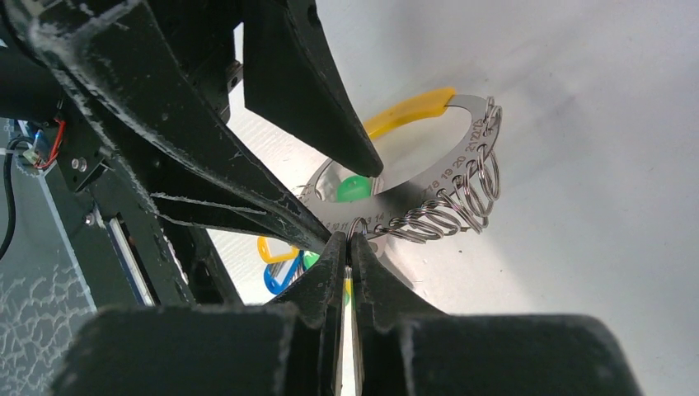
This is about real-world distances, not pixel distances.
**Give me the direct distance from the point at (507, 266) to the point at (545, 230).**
2.8 centimeters or so.

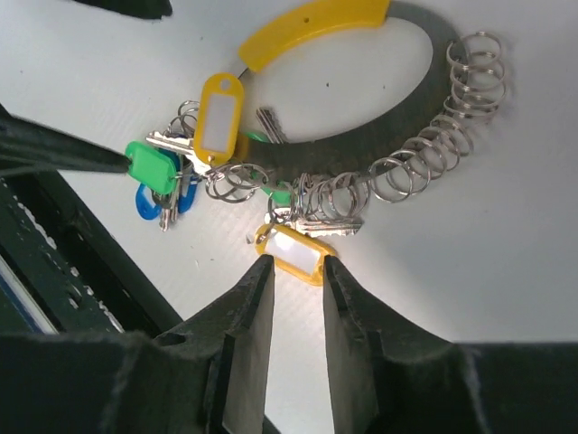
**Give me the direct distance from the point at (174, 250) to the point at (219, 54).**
11.7 centimeters or so.

